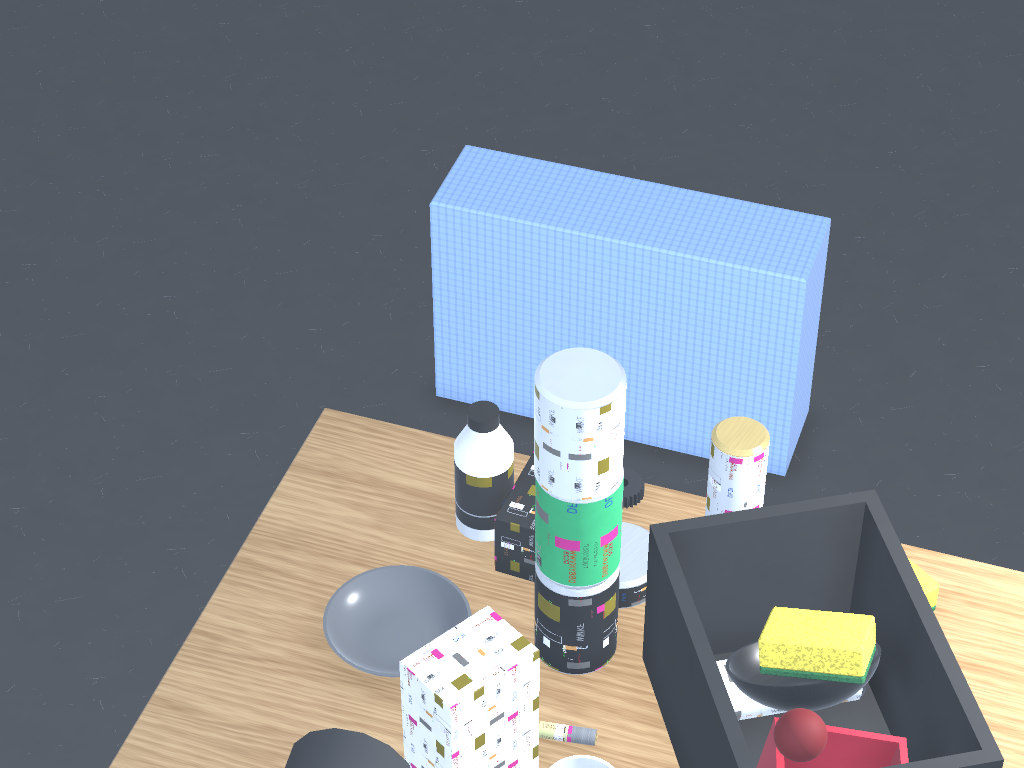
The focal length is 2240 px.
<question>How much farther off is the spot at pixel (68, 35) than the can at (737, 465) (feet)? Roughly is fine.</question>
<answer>8 ft</answer>
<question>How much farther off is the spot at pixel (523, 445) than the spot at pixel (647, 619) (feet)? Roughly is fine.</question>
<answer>5 ft</answer>
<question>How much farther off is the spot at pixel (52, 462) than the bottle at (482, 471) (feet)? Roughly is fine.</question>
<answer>5 ft</answer>
